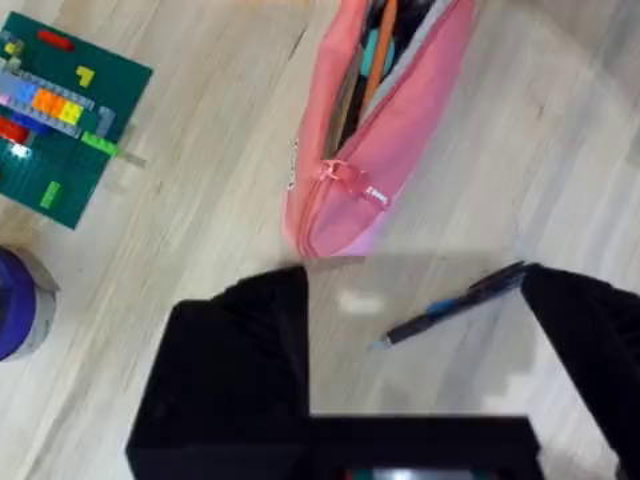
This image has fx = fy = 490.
From the lens, pixel x=62, y=432 is about 406 mm away.
Seen from the camera, pixel x=308, y=80 lies at a depth of 422 mm.
Pixel x=142, y=152 and pixel x=480, y=266 are 306 mm apart.
Pixel x=142, y=152 sits 431 mm from the camera.
